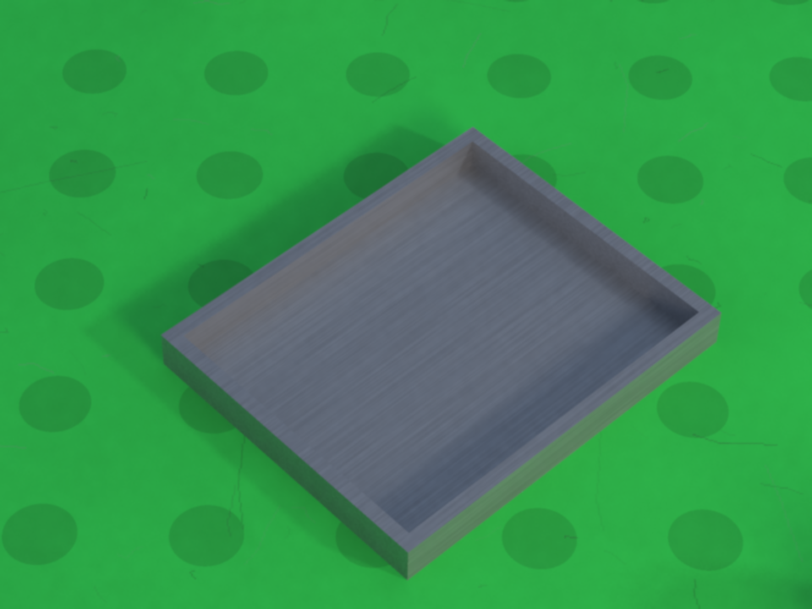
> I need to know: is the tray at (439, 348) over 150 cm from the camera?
Nope.
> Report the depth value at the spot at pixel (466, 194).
About 84.8 cm.
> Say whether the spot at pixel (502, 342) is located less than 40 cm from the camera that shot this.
Nope.
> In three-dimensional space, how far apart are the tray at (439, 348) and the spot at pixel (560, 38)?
About 15.8 cm.
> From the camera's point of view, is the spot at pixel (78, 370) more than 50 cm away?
Yep.
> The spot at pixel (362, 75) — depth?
About 89.0 cm.
